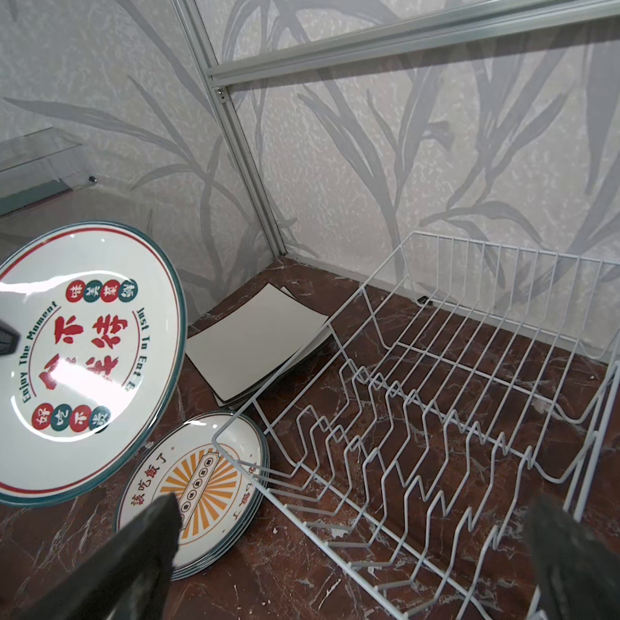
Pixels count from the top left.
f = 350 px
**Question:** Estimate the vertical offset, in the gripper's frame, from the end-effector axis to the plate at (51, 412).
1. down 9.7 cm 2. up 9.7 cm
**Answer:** 1

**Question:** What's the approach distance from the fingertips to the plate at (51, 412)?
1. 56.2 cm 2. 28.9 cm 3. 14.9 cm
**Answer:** 3

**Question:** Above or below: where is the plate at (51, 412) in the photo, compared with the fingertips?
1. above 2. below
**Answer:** 1

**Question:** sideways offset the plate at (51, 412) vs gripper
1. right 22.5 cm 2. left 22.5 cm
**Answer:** 2

